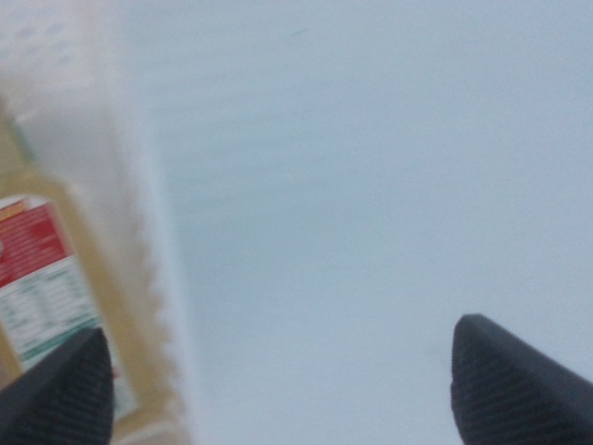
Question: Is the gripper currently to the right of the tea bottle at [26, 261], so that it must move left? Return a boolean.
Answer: true

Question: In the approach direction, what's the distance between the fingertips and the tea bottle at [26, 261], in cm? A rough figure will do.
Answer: 13 centimeters

